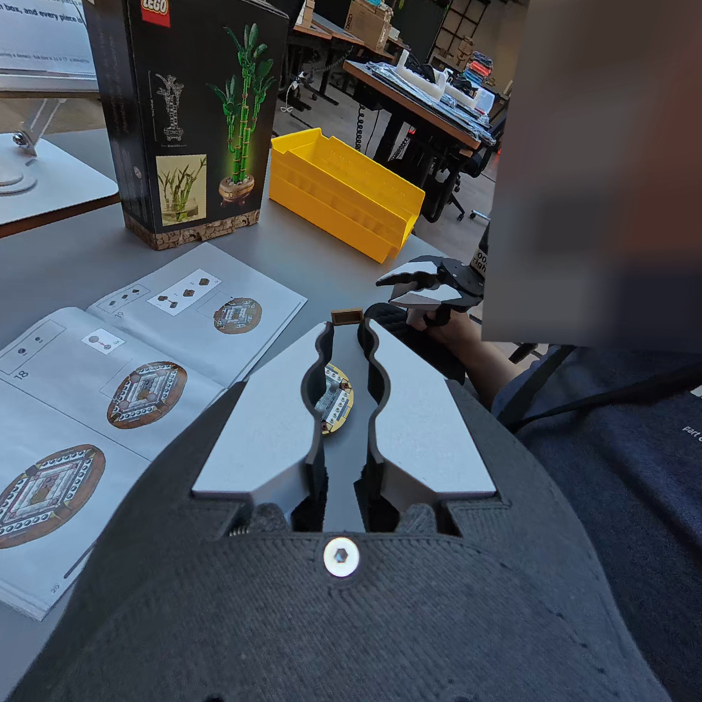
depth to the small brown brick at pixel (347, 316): 14.7 centimeters
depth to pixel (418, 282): 39.6 centimeters
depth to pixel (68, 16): 30.5 centimeters
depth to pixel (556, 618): 4.4 centimeters
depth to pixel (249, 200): 47.7 centimeters
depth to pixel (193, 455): 7.2 centimeters
